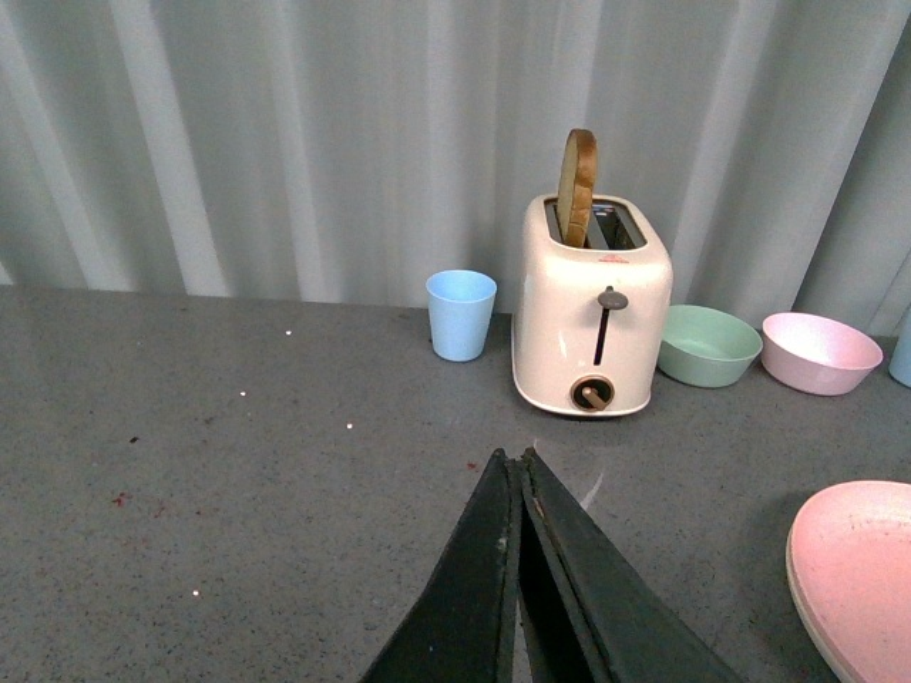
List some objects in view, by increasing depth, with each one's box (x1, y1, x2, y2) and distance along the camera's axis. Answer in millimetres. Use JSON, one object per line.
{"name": "pink plate", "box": [787, 481, 911, 683], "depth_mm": 418}
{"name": "cream toaster", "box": [512, 195, 672, 417], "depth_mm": 490}
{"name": "brown bread slice", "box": [557, 129, 598, 248], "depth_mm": 513}
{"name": "blue cup", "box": [426, 270, 497, 361], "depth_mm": 589}
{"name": "blue cup", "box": [890, 310, 911, 387], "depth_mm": 636}
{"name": "pink bowl", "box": [762, 313, 883, 396], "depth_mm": 673}
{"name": "green bowl", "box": [658, 305, 763, 388], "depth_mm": 686}

